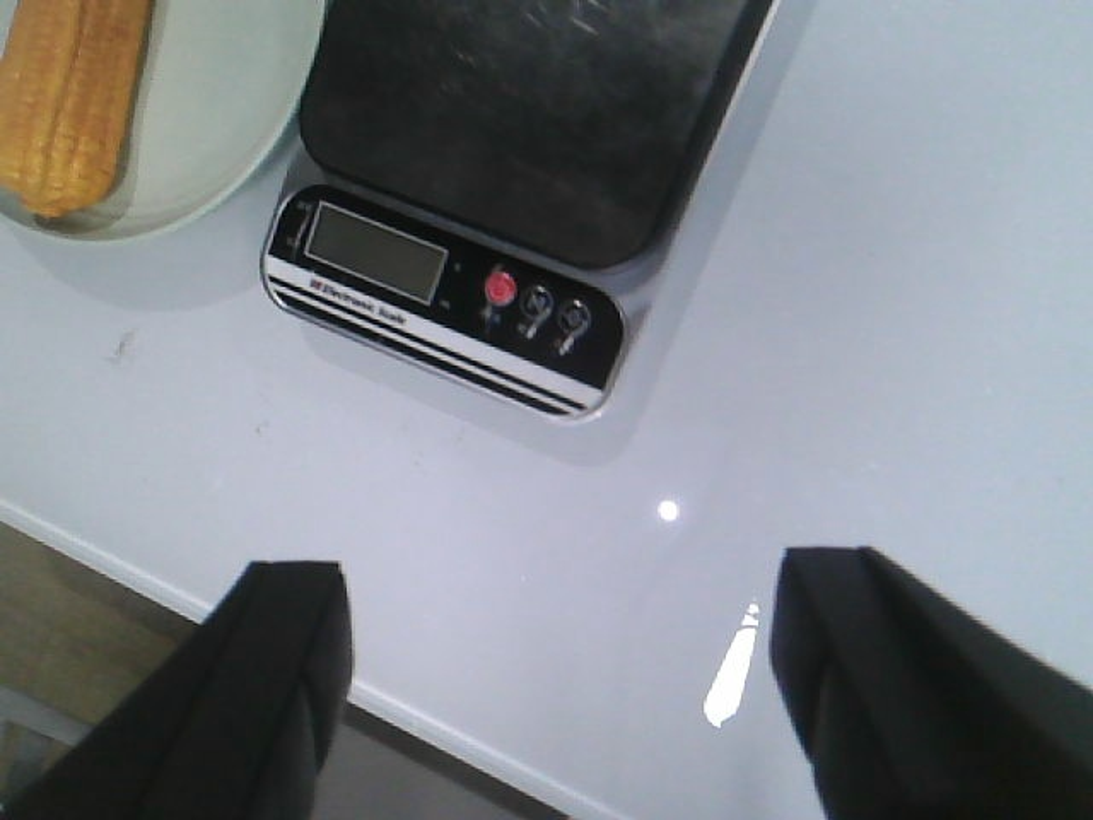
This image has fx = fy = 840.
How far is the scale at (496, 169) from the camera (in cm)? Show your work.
Actual span ≈ 13.9 cm
Opposite edges: (313, 70), (678, 216)
Span in the image = sqrt((678 - 313)^2 + (216 - 70)^2) = 393 px
Depth = focal length * actual span / span in the image = 840 * 13.9 / 393 = 29.7 cm
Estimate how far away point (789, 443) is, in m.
0.301
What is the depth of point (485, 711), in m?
0.334
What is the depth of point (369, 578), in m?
0.344
